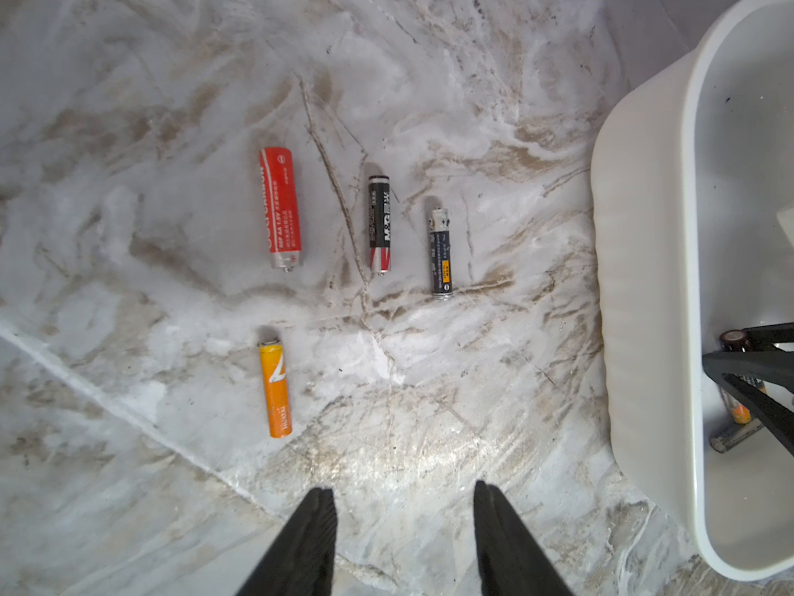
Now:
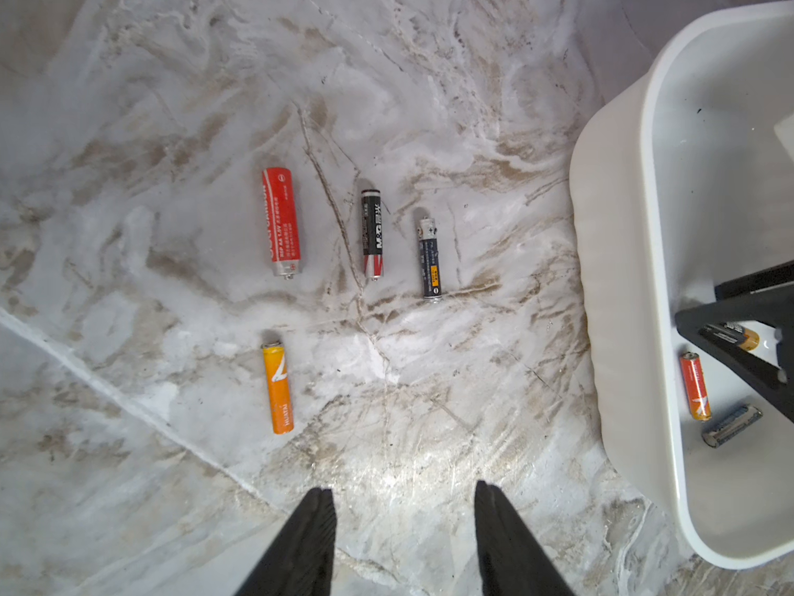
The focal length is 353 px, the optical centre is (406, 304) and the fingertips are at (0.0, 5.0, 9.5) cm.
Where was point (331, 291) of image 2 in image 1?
[333, 285]
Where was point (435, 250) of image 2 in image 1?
[447, 244]
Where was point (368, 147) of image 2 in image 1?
[376, 128]
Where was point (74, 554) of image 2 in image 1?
[53, 563]
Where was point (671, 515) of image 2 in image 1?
[684, 524]
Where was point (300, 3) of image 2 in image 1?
out of view
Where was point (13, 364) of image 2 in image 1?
out of view
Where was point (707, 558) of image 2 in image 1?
[718, 569]
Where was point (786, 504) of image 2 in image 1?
out of view
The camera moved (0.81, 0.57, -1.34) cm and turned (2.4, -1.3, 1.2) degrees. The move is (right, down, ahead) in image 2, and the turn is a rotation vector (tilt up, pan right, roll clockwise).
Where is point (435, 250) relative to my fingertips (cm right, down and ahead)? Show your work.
In image 1: (447, 244)
Lens distortion: small
With the camera's turn undone = (447, 244) rotated by (-2.4, 1.3, -1.2) degrees = (454, 258)
Parallax in x = 454 - 435 = 19 px
Pixels from centre = 454 - 406 = 48 px
Depth = (focal length * move right - pixels from centre * move ahead) / parallax = (353 * 0.81 - 48 * (-1.34)) / 19 = (285.93 - (-64.32)) / 19 = 350.25 / 19 = 18.4 cm
Right of the camera ≈ 1.5 cm
Down from the camera ≈ -2.6 cm
From the fingertips = (right, down, depth) - fingertips = (1.5, -2.6, 18.4) - (0.0, 5.0, 9.5) = (1.5, -7.6, 8.9) cm
Between the fingers? no
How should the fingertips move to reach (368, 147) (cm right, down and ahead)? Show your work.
In image 1: (376, 128)
Lens distortion: small
With the camera's turn undone = (376, 128) rotated by (-2.4, 1.3, -1.2) degrees = (381, 147)
Parallax in x = 381 - 368 = 13 px
Pixels from centre = 381 - 406 = -25 px
Depth = (focal length * move right - pixels from centre * move ahead) / parallax = (353 * 0.81 - (-25) * (-1.34)) / 13 = (285.93 - 33.5) / 13 = 252.43 / 13 = 19.4 cm
Right of the camera ≈ -2.1 cm
Down from the camera ≈ -8.1 cm
From the fingertips = (right, down, depth) - fingertips = (-2.1, -8.1, 19.4) - (0.0, 5.0, 9.5) = (-2.1, -13.1, 9.9) cm
Between the fingers? no
